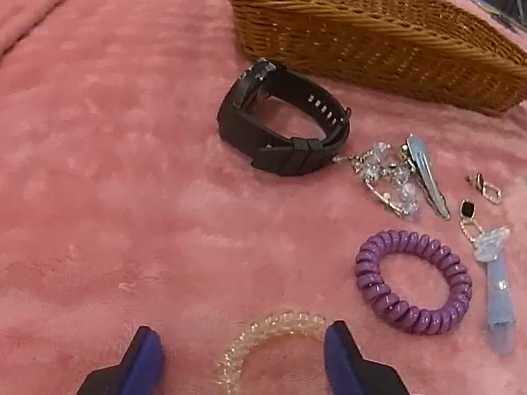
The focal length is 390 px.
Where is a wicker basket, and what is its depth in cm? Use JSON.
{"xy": [307, 17], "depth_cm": 21.4}
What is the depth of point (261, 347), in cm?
12.8
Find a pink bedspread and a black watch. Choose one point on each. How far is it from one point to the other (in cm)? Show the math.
Pink bedspread: pixel (2, 178), depth ≈ 15.8 cm
Black watch: pixel (278, 155), depth ≈ 18.3 cm
Gap across the image ≈ 13.0 cm
Depth gap = 18.3 − 15.8 = 2.5 cm
Distance = √(gap across the image² + depth gap²) = √(13.0² + 2.5²) = 13.2 cm
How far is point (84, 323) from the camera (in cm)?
12.2
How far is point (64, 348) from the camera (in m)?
0.114
